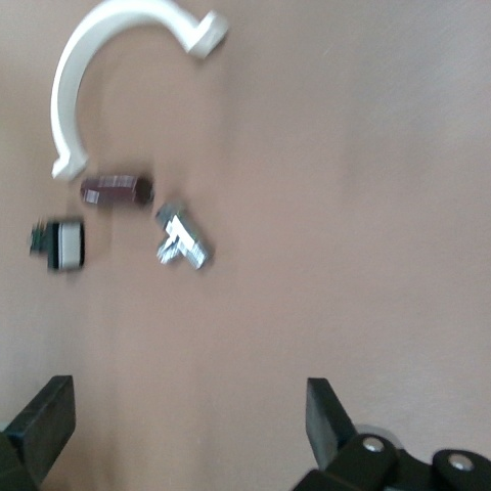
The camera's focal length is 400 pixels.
How much further along its pointing direction must the tool tip go to reach the level of the thin white handle? In centimeters, please.
Answer: 19.8 cm
What side-to-side motion aligns the claw with the thin white handle? In centimeters, please.
Answer: left: 7.6 cm
